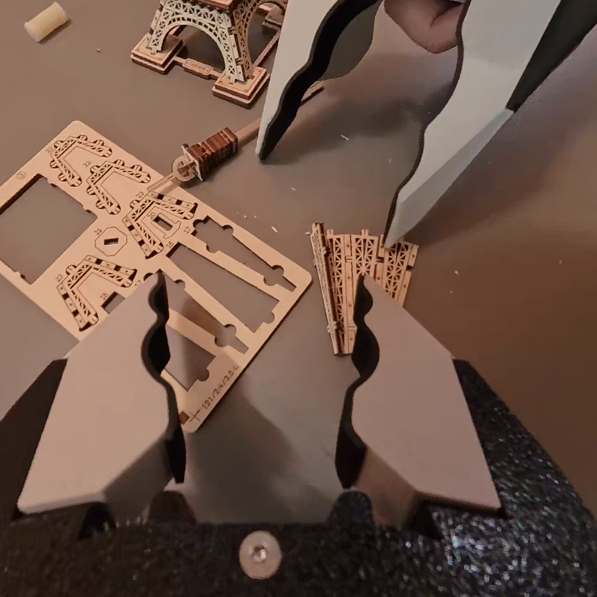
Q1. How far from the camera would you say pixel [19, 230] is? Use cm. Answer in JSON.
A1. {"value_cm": 17.2}

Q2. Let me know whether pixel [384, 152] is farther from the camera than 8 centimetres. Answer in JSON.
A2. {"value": true}

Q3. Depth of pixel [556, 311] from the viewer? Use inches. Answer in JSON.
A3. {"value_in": 6.8}

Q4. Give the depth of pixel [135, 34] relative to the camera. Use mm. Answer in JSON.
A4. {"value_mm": 222}

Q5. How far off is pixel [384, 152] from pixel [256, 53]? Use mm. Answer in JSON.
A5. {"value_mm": 103}

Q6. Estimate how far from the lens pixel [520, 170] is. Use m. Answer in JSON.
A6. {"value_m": 0.200}

